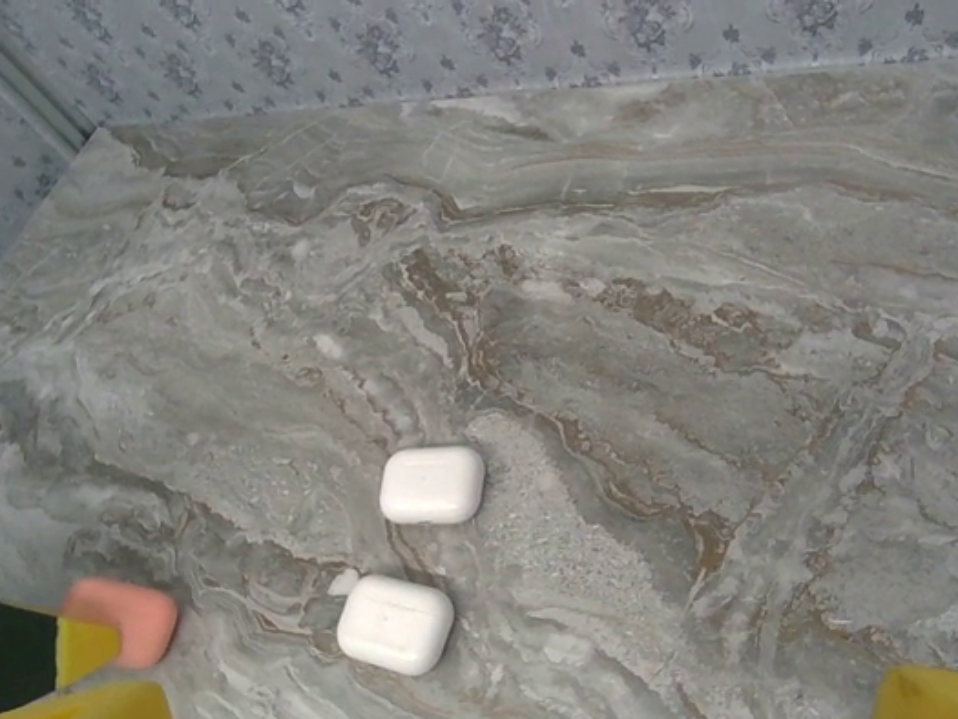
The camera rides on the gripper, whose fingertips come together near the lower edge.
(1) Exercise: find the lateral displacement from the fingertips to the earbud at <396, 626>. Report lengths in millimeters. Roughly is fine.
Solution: 59mm left
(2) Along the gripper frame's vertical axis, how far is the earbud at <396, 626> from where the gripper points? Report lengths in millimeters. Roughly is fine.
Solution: 165mm down
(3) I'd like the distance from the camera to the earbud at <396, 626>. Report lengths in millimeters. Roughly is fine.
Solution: roughly 357mm
